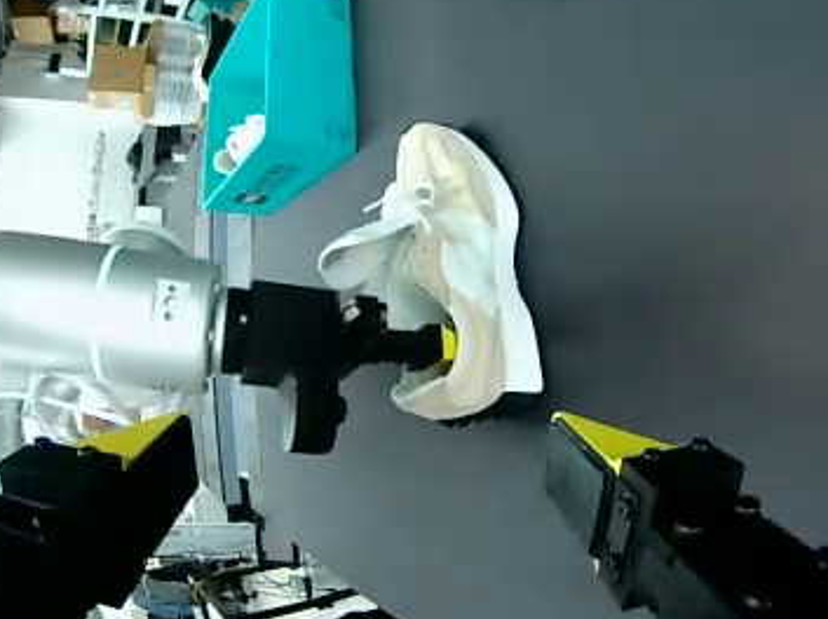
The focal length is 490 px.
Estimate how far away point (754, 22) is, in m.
0.237
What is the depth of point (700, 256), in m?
0.281
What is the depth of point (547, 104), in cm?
40.4
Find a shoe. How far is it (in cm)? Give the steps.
Pixel: (463, 263)
Edges: (387, 183), (509, 394)
Apparent size = sqrt((509 - 387)^2 + (394 - 183)^2) = 244 px
Real size ≈ 21.4 cm
Distance = focal length * real size / apparent size = 490 * 21.4 / 244 = 43.0 cm
